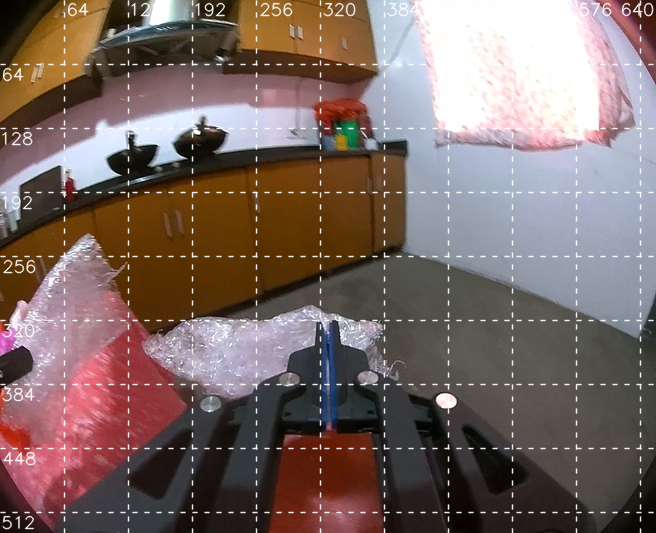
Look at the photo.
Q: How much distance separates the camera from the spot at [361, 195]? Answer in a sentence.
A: The distance from the camera to the spot at [361, 195] is 1.55 m.
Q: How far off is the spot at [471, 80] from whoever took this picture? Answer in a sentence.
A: The spot at [471, 80] lies at roughly 1.05 m from the camera.
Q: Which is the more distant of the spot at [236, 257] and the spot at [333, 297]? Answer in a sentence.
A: Comparing the spot at [333, 297] and the spot at [236, 257], the more distant object is the spot at [333, 297].
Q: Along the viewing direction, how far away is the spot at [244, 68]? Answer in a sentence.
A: Relative to the camera, the spot at [244, 68] sits at a depth of 1.27 m.
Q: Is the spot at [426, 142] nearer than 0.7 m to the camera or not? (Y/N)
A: N.
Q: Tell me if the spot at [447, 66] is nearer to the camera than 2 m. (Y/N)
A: Y.
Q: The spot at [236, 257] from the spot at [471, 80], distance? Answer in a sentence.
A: Measured point to point, the spot at [236, 257] and the spot at [471, 80] are 1.76 m apart.
